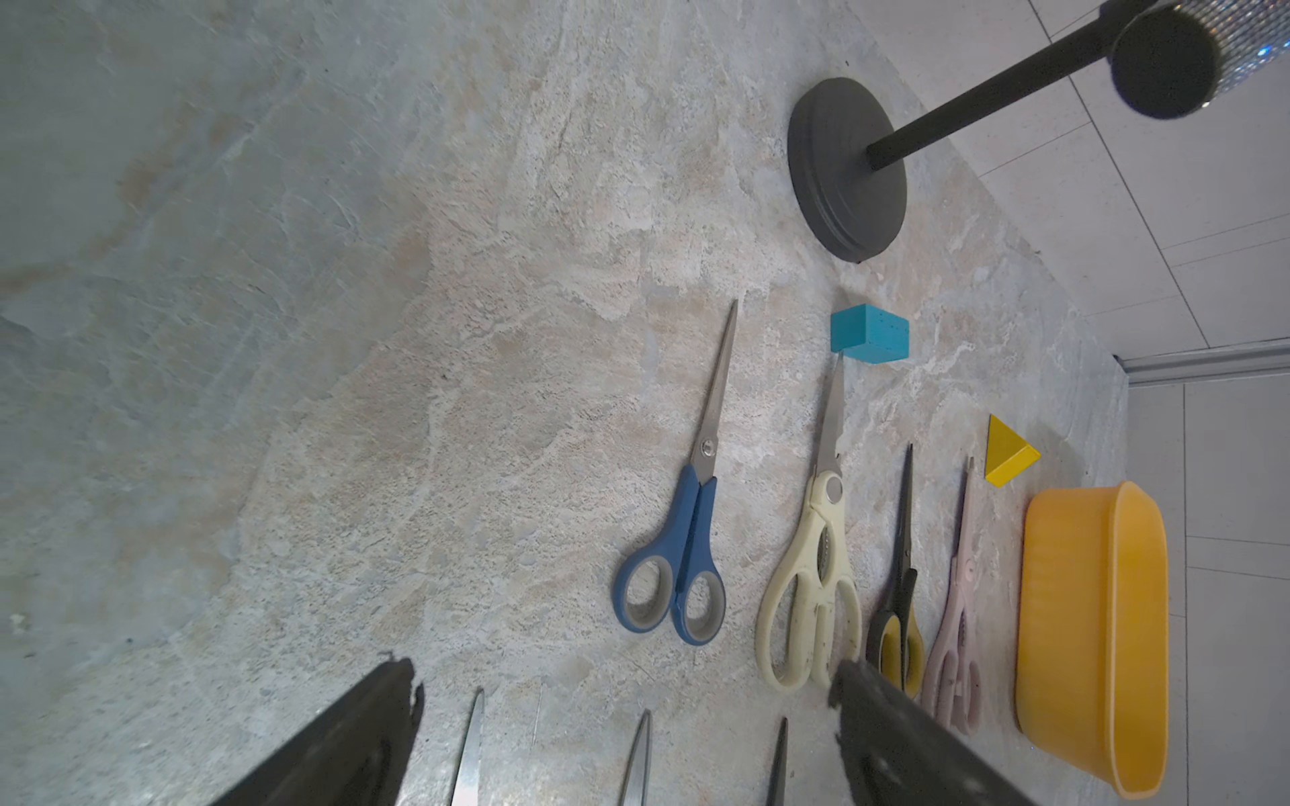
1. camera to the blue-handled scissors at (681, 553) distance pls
8.5 inches.
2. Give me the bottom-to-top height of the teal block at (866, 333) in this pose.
0.9 inches.
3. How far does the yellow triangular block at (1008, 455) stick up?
0.9 inches.
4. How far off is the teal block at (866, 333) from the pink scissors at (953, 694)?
10.8 inches.
